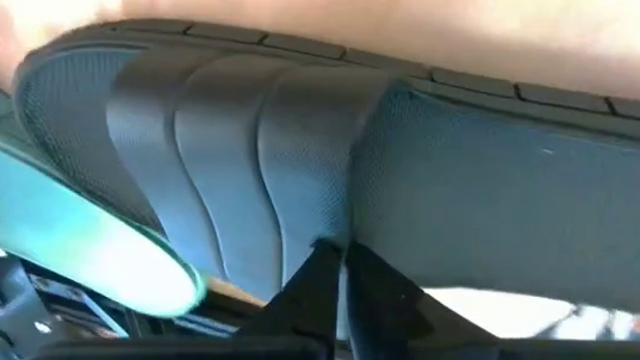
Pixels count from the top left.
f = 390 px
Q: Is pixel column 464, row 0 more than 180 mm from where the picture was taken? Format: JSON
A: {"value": false}
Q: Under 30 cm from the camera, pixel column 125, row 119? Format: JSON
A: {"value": true}
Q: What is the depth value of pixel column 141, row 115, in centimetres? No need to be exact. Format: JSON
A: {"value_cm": 11}
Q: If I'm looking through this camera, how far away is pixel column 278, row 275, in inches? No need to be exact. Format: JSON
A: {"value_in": 5}
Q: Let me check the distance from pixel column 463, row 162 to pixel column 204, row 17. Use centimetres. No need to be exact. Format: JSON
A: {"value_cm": 9}
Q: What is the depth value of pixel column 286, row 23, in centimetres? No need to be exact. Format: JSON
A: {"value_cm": 12}
